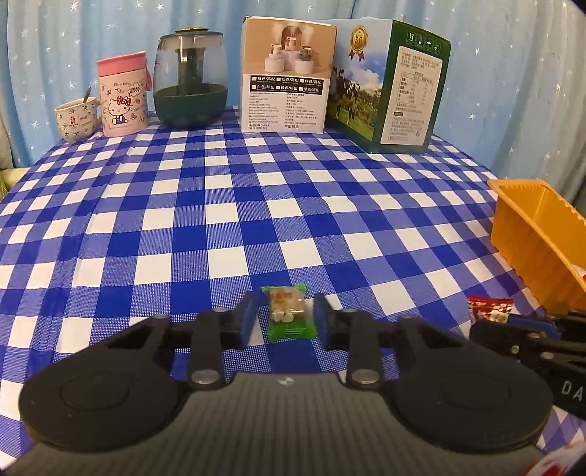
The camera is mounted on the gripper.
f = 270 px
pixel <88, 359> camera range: 5.6 centimeters.
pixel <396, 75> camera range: 30.7 centimeters.
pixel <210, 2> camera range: 47.2 centimeters.
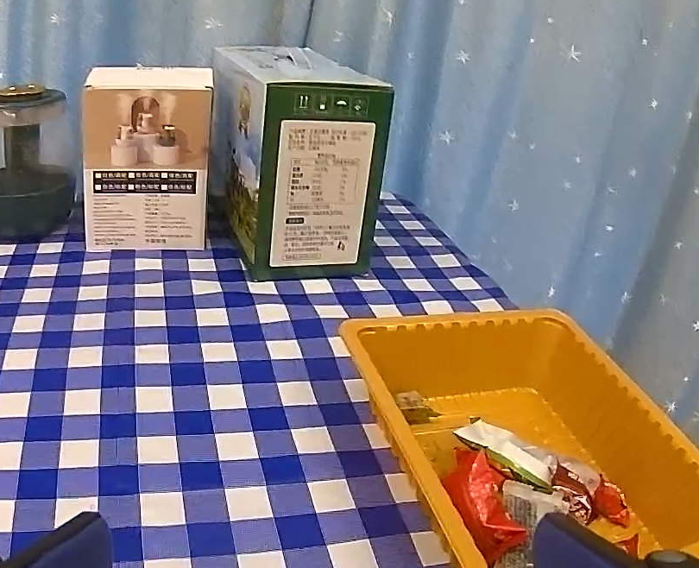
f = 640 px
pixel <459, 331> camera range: 51.7 centimeters.
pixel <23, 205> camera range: 65.4 centimeters.
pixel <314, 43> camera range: 88.3 centimeters.
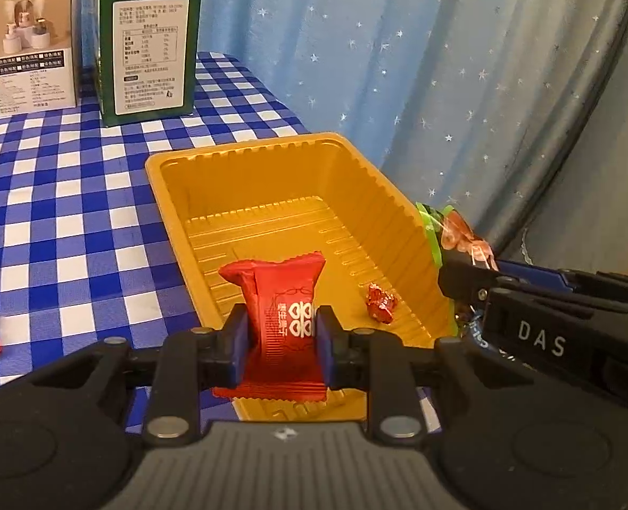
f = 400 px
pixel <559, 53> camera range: 81.6 centimeters.
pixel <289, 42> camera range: 77.7 centimeters.
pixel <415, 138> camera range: 103.7 centimeters.
